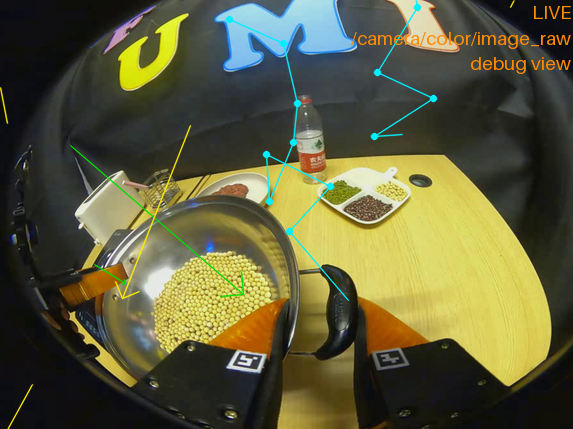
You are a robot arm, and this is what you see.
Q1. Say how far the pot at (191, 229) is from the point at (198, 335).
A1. 154 millimeters

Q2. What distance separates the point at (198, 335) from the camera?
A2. 165 millimeters

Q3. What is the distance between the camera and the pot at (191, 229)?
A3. 258 millimeters

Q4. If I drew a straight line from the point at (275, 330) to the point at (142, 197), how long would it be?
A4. 780 millimeters

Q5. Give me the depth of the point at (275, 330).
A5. 95 millimeters

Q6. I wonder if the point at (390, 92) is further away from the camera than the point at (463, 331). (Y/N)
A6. Y

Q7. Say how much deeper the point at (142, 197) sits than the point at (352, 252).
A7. 341 millimeters

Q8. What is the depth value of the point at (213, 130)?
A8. 540 millimeters

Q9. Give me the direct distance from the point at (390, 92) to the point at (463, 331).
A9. 570 millimeters

